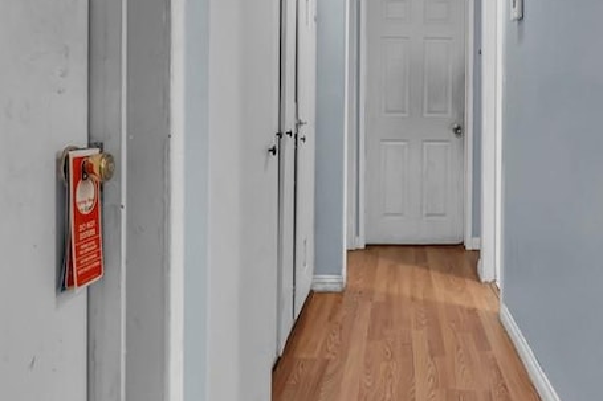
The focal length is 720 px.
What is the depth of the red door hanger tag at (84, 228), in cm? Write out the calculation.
Endpoints: (84, 148), (81, 289)
Actual size ≈ 21.4 cm
Apparent size = √((84 − 81)² + (289 − 148)²) = 141 px
Distance from the camera = focal length × actual size / apparent size = 720 × 21.4 / 141 = 109.3 cm
